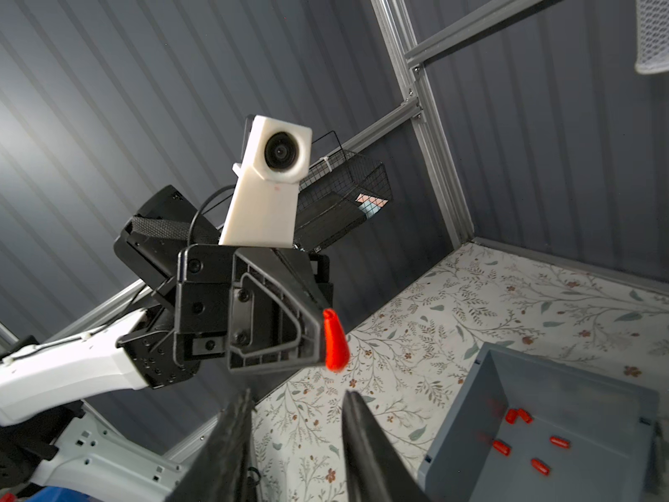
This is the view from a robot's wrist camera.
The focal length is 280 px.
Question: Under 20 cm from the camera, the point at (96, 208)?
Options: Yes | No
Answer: No

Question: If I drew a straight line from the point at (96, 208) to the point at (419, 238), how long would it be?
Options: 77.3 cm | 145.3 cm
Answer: 77.3 cm

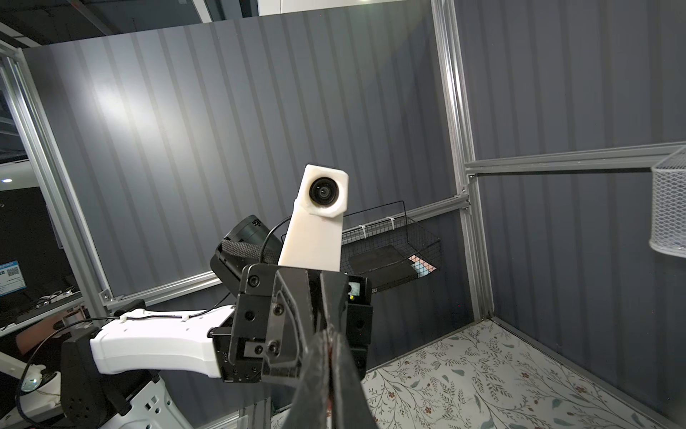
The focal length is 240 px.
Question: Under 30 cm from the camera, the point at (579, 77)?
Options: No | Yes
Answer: No

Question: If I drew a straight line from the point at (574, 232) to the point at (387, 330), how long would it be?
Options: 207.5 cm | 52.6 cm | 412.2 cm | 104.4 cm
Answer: 52.6 cm

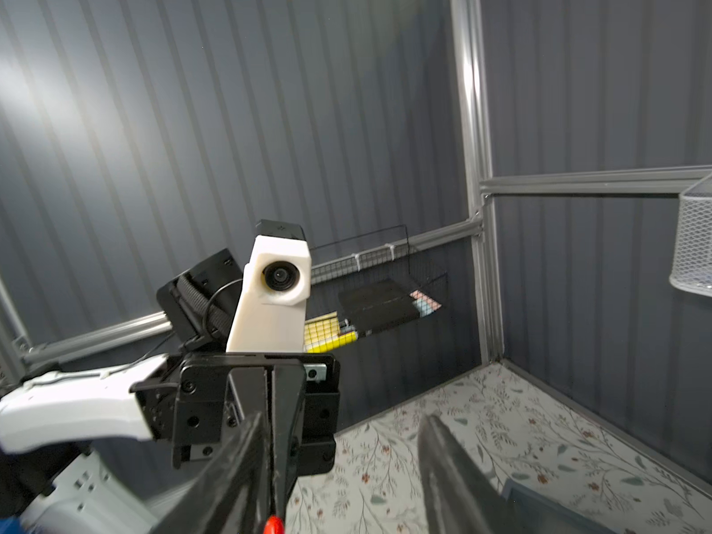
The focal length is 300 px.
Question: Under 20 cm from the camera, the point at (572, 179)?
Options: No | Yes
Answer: No

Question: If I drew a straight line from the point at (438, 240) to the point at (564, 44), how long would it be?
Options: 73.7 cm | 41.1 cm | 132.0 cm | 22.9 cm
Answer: 41.1 cm

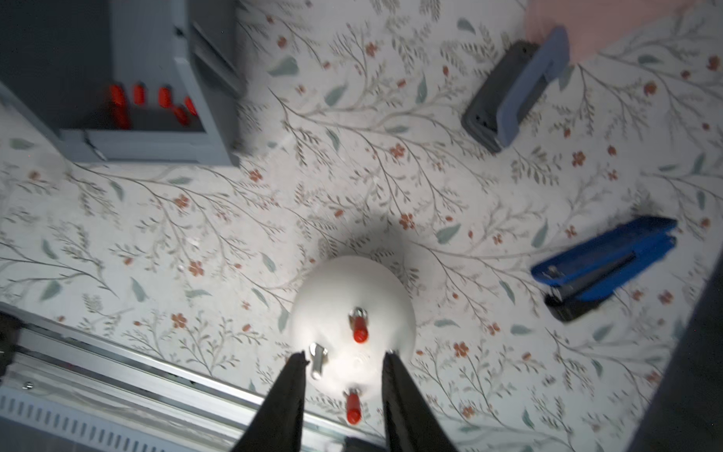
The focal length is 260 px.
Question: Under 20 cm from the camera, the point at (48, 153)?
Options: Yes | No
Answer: No

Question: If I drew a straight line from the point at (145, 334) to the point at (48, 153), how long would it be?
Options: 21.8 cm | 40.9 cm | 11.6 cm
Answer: 21.8 cm

